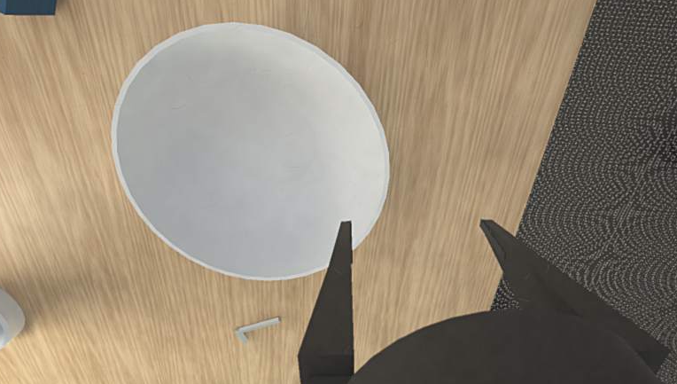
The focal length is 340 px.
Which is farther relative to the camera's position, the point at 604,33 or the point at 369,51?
the point at 604,33

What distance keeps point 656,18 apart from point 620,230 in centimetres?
78.4

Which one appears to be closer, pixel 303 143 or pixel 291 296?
pixel 303 143

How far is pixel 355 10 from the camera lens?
23.1cm

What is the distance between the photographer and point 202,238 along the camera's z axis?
0.861ft

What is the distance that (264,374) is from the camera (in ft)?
1.324

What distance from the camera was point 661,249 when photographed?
1398 millimetres

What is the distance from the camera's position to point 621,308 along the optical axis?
1.548 meters

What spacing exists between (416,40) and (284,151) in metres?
0.126

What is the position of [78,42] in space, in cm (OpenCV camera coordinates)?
(-18.2, -10.5, 24.8)

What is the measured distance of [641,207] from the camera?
131.4 cm

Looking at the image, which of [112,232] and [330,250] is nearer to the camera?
[330,250]

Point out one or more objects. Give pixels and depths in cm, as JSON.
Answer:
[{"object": "hex key", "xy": [254, 326], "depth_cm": 36.1}, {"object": "bowl", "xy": [249, 150], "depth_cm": 27.5}]

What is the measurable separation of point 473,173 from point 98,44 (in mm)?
295

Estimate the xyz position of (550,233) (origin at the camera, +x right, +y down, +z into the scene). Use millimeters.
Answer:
(871, 170, 1381)

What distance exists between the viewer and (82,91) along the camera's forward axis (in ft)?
0.863

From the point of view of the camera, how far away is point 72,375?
1.358ft

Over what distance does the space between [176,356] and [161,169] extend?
255 mm
